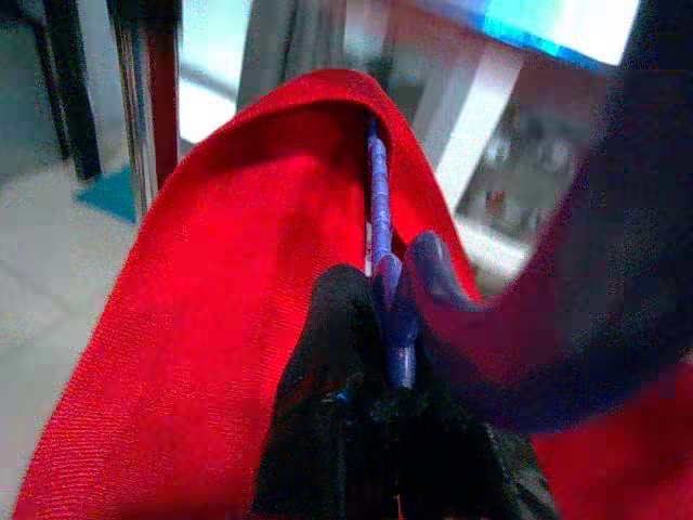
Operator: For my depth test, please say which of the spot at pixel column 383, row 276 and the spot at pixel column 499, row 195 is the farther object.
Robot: the spot at pixel column 499, row 195
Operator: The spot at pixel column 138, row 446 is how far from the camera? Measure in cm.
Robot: roughly 8.9 centimeters
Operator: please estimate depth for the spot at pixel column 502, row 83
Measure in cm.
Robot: roughly 67.8 centimeters
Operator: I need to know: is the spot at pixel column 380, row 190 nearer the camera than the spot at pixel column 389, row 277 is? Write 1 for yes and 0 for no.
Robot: 0
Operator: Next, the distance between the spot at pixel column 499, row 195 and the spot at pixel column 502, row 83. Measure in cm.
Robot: roughly 24.5 centimeters
